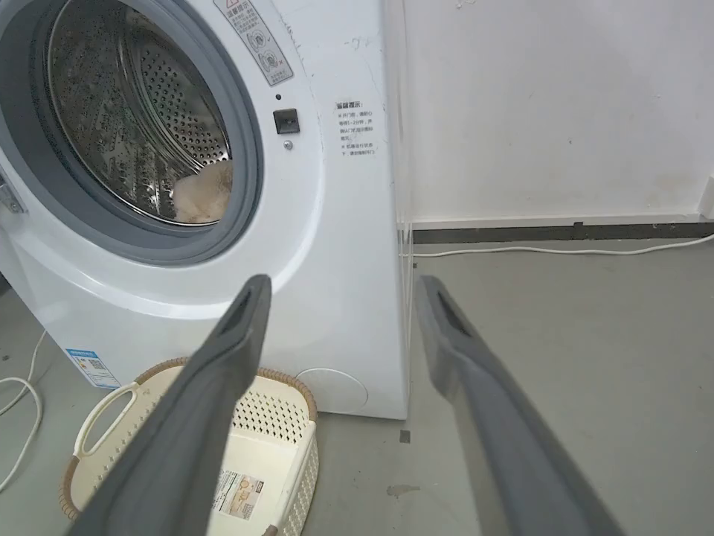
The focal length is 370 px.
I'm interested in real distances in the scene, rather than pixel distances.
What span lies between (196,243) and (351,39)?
29.4cm

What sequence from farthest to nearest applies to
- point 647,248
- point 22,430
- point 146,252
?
point 647,248 → point 22,430 → point 146,252

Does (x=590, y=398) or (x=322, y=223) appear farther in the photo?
(x=590, y=398)

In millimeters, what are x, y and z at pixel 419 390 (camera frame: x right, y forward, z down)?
(106, 641, 212)

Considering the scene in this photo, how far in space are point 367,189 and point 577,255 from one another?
734 millimetres

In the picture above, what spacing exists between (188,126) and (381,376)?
0.542 meters

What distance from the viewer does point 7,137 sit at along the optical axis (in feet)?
1.274

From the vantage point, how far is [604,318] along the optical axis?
722 millimetres

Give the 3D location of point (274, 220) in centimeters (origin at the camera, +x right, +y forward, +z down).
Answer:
(-9.4, 40.4, -5.4)

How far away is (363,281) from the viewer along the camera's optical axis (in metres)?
0.411

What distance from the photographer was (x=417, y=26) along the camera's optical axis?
702 mm

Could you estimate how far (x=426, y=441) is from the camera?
1.864 feet

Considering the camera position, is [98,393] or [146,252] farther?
[98,393]

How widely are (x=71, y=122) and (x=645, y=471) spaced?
0.926 metres

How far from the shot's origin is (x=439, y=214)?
36.89 inches

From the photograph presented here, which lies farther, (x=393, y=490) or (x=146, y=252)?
(x=393, y=490)

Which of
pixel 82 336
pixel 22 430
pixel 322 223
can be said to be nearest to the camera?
pixel 322 223

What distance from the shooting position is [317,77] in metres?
0.293

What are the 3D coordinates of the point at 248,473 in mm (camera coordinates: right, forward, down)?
(-166, 542, 313)

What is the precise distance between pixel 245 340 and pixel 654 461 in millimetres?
661

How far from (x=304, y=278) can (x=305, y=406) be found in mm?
187

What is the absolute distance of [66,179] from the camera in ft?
1.496

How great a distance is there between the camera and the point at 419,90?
773 millimetres
